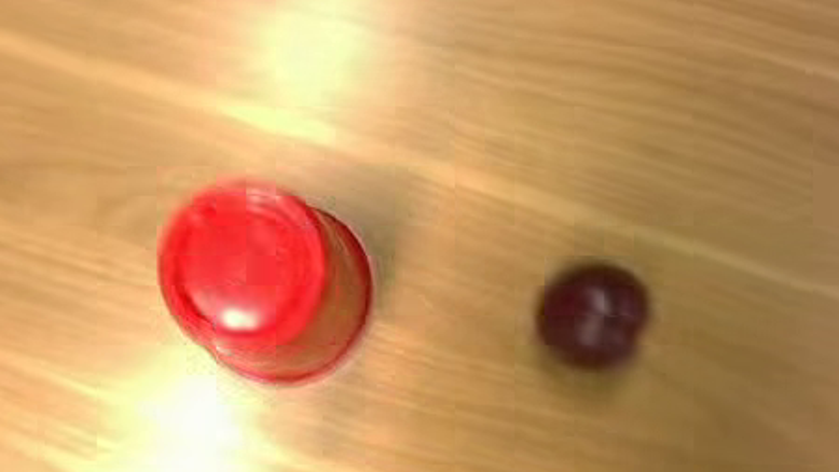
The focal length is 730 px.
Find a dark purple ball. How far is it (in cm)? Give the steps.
Pixel: (595, 318)
Opposite edges: (572, 366), (611, 263)
Span in pixels = √((611 - 572)² + (366 - 263)²) = 110 px
True span ≈ 5.0 cm
Depth = focal length · true span / span in pixels = 730 · 5.0 / 110 = 33.2 cm
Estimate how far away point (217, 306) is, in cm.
26.4
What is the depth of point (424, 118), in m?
0.38
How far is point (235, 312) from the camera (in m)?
0.26
